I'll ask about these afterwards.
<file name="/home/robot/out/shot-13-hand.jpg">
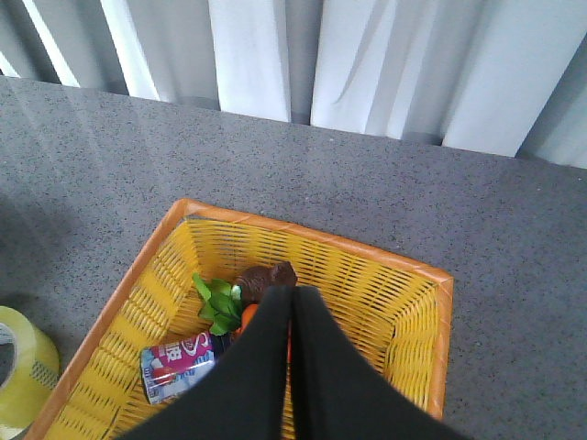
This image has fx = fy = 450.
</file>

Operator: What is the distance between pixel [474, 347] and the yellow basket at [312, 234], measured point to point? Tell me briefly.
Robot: Roughly 19.8 cm.
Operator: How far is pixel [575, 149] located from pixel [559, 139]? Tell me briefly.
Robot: Close to 2.6 cm.
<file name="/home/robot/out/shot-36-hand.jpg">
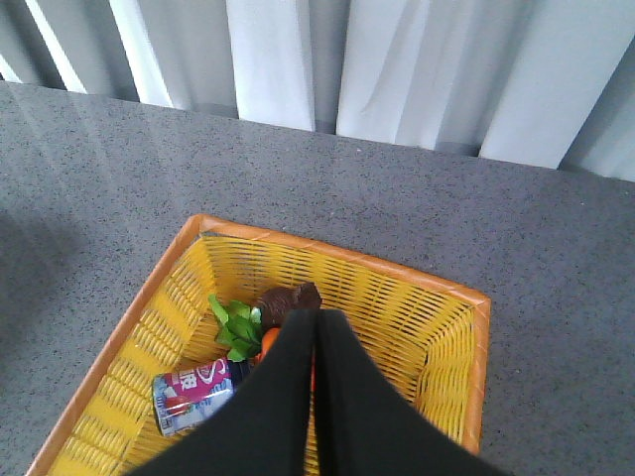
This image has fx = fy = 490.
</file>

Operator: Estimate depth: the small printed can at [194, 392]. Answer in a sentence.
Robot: It's 38.5 cm away.
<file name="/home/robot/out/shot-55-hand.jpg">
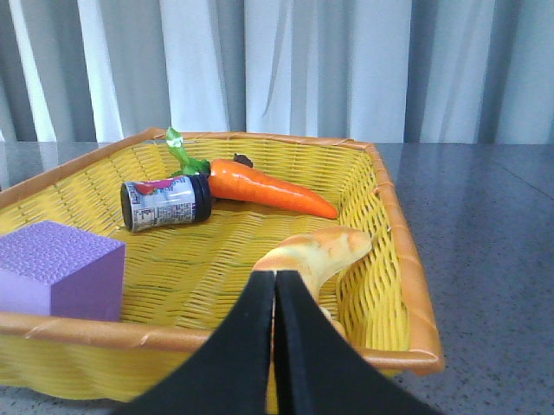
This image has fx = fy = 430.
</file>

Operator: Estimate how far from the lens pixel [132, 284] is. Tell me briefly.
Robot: Estimated at 32.8 cm.
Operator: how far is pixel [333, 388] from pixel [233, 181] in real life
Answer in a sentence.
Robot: The distance is about 37.8 cm.
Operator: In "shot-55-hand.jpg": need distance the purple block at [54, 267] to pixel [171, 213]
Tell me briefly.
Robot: approx 17.4 cm
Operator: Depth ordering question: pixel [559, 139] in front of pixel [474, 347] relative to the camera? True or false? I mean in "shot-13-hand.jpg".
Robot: False.
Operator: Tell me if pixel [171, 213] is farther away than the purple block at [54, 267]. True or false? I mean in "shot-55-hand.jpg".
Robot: True.
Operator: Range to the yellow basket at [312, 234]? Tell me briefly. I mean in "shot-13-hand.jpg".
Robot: 44.7 cm.
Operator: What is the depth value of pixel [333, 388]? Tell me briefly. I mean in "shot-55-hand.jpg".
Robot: Approximately 6.2 cm.
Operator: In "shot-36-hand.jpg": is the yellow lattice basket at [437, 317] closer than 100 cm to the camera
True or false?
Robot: True.
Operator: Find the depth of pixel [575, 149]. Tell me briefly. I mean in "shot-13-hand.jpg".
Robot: 58.2 cm, roughly.
